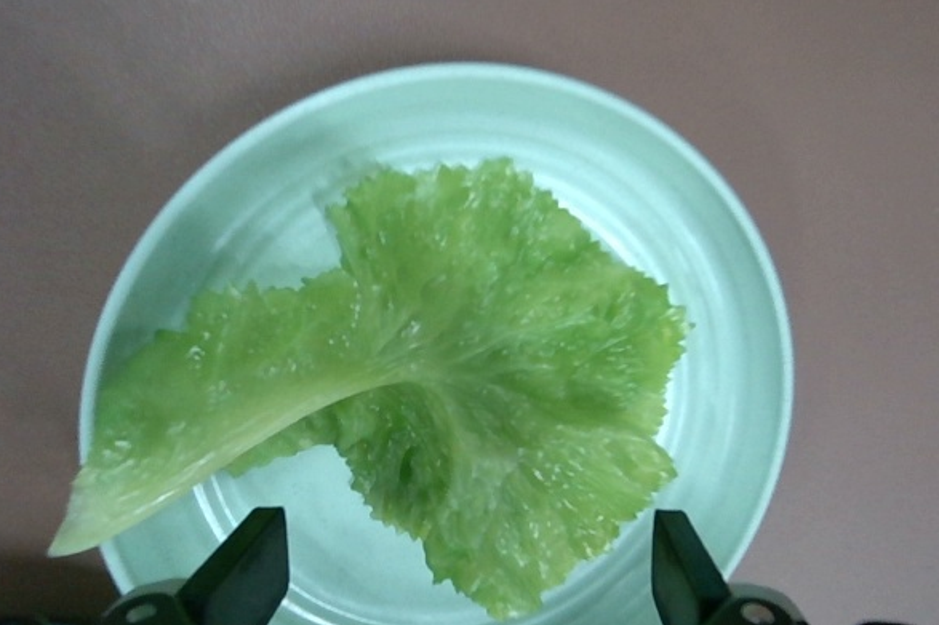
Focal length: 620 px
Input: Would tapping the plate at pixel x=728, y=382 from the right move it closer to the middle of the image?
Output: yes
Input: Would a small pan to the right move the plate at pixel x=728, y=382 closer to the edge of the picture?
Output: no
